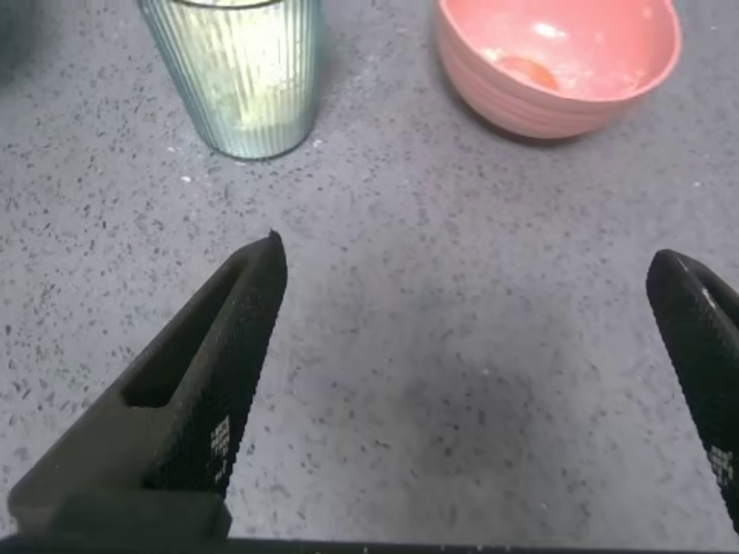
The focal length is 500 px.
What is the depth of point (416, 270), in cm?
28.3
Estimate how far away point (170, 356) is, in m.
0.085
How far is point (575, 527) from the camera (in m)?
0.243
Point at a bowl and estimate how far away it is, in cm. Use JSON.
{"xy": [553, 62], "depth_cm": 35.5}
